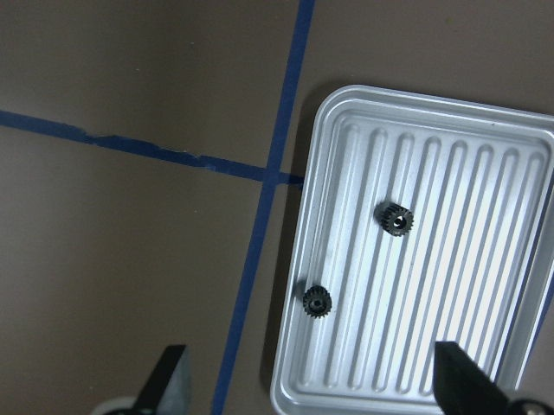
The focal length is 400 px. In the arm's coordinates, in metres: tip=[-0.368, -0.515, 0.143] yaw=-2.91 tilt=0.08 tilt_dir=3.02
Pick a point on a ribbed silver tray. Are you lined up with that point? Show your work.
Ribbed silver tray: pixel (464, 280)
Where the gripper would land: (281, 258)
Offset right in the image ≈ 0.142 m
Offset up in the image ≈ -0.023 m
Image right, in the arm's axes = (cos(yaw), sin(yaw)) = (cos(-2.91), sin(-2.91)) = (-0.973, -0.230)
Image up, in the arm's axes = (-sin(yaw), cos(yaw)) = (0.230, -0.973)
Move = offset right × image right + offset up × image up = 0.142 × (-0.973, -0.230) + (-0.023) × (0.230, -0.973) = (-0.143, -0.010) m
Goal = tip + move = (-0.368, -0.515) + (-0.143, -0.010) = (-0.511, -0.525) m
Length of the move = √((-0.143)² + (-0.010)²) = 0.143 m
Lined up (within 0.02 m)? 0.143 ≥ 0.02, so no
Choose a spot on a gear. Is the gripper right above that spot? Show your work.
Gear: pixel (316, 302)
Where the gripper would land: (281, 258)
Offset right in the image ≈ 0.025 m
Offset up in the image ≈ -0.034 m
Image right, in the arm's axes = (cos(yaw), sin(yaw)) = (cos(-2.91), sin(-2.91)) = (-0.973, -0.230)
Image up, in the arm's axes = (-sin(yaw), cos(yaw)) = (0.230, -0.973)
Move = offset right × image right + offset up × image up = 0.025 × (-0.973, -0.230) + (-0.034) × (0.230, -0.973) = (-0.032, 0.027) m
Goal = tip + move = (-0.368, -0.515) + (-0.032, 0.027) = (-0.400, -0.488) m
Length of the move = √((-0.032)² + 0.027²) = 0.042 m
Lined up (within 0.02 m)? 0.042 ≥ 0.02, so no
